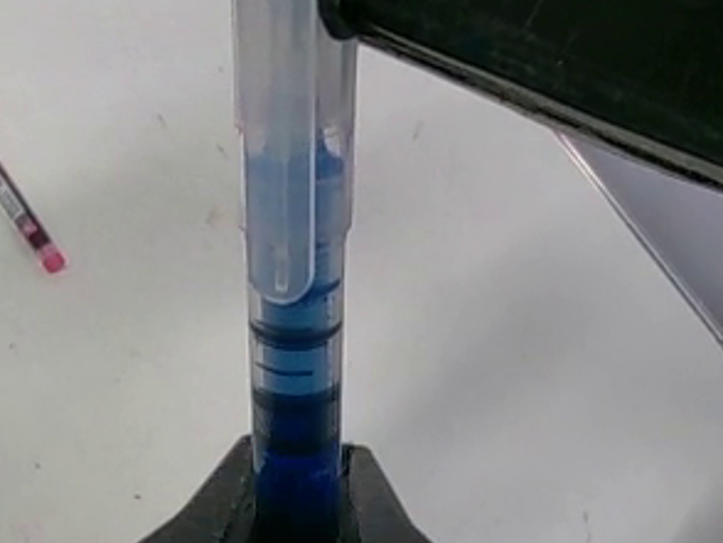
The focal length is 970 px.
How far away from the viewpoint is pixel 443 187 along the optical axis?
62.5 cm

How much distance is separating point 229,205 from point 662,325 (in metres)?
0.323

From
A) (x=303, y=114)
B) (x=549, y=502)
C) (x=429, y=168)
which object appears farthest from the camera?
(x=429, y=168)

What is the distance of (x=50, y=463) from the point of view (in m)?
0.404

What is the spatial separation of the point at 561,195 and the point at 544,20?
0.610 metres

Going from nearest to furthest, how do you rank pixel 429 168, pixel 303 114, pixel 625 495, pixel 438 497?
pixel 303 114 → pixel 438 497 → pixel 625 495 → pixel 429 168

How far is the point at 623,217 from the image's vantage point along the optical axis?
71.4cm

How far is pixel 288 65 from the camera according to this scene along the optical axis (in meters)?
0.073

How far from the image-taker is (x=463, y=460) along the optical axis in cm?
51.8

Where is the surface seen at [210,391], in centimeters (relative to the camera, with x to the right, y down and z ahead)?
(-7.3, 5.8, 46.1)

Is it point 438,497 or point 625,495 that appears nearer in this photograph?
point 438,497

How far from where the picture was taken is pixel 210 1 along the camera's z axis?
602 millimetres

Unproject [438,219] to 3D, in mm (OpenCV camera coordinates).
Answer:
(48, -31, 606)

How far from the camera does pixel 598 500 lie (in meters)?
0.554

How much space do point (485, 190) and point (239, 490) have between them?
544mm

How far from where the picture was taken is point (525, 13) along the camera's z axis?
0.088 metres

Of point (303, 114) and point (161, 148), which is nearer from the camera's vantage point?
point (303, 114)

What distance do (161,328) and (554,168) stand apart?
0.346 meters

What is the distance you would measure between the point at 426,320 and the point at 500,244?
9.7 centimetres

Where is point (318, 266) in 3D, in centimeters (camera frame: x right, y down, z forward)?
(-0.4, 0.0, 8.2)

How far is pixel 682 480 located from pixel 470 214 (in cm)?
21.5

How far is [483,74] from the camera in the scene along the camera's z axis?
3.48 inches

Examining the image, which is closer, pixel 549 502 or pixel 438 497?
pixel 438 497
